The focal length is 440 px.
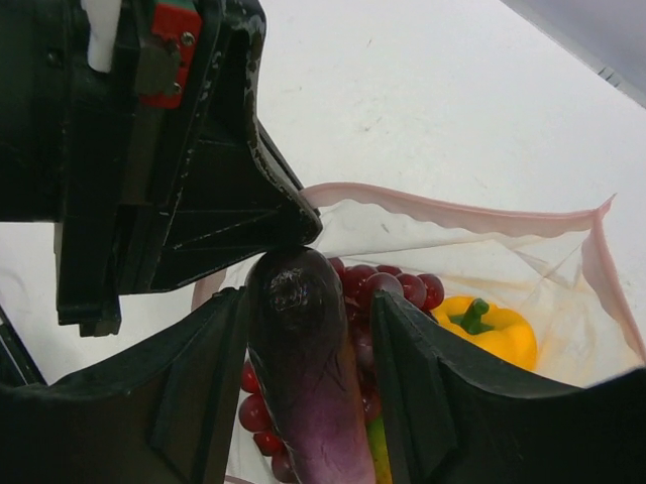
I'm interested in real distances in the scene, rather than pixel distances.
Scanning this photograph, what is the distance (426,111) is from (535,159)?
0.136 m

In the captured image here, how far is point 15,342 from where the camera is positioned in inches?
16.02

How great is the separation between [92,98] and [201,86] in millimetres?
20

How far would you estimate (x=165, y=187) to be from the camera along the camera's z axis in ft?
0.337

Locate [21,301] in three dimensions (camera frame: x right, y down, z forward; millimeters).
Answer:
(-296, 59, 421)

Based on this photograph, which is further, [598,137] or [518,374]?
[598,137]

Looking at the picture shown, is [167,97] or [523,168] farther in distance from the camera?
[523,168]

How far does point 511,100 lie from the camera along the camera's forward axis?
20.89 inches

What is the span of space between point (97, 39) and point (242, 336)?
0.095 metres

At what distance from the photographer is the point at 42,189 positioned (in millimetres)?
96

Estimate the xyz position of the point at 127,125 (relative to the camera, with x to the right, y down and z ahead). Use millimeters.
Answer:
(-38, -22, 84)

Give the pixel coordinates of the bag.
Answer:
(457, 237)

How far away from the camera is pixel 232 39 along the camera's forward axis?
86mm

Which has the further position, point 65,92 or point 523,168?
point 523,168

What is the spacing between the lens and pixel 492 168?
494 millimetres

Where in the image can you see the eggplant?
(306, 373)

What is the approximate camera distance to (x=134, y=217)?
0.376 ft

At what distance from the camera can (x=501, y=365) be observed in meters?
0.082

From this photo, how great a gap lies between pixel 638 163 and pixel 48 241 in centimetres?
65.6
